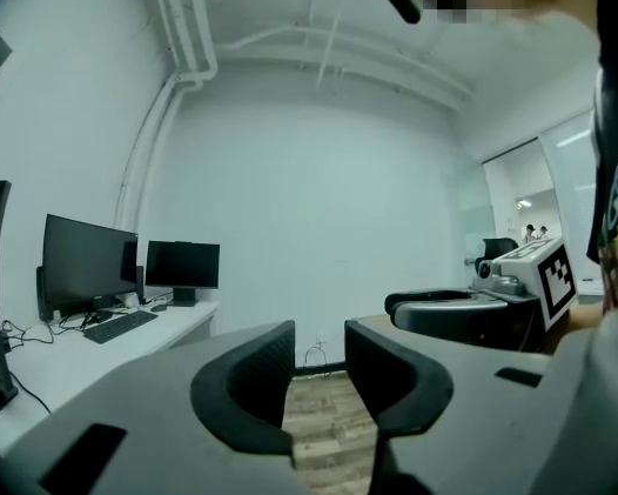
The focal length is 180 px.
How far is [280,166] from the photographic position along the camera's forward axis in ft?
5.013

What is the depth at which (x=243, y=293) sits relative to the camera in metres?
1.396

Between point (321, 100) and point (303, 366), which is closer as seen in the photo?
point (303, 366)

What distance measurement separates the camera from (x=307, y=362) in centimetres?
144.6

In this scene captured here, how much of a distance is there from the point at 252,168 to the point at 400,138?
176.4cm

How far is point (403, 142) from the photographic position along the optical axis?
1.781 metres

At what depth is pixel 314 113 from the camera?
1.633m

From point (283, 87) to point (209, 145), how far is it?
1.107m

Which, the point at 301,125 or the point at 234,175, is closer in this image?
the point at 234,175

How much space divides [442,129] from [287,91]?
2314mm

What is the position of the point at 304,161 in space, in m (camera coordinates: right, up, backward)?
(-0.045, 0.812, -1.568)

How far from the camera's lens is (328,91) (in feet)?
5.556

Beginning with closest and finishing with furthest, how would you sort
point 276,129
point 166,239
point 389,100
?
point 166,239 < point 276,129 < point 389,100

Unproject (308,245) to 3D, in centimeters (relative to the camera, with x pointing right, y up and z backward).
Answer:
(-0.5, 2.0, -151.2)

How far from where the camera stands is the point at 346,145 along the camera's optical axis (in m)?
1.651

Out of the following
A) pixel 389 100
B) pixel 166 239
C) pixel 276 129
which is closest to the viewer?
pixel 166 239

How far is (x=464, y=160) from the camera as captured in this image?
1839mm

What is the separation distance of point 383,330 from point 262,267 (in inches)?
55.77

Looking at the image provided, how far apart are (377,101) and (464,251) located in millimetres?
2257

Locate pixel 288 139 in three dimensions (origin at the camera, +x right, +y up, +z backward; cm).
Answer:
(-21.2, 105.8, -156.2)

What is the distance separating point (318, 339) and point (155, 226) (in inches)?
68.21

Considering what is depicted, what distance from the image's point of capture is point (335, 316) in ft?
4.937

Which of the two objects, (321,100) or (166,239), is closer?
(166,239)
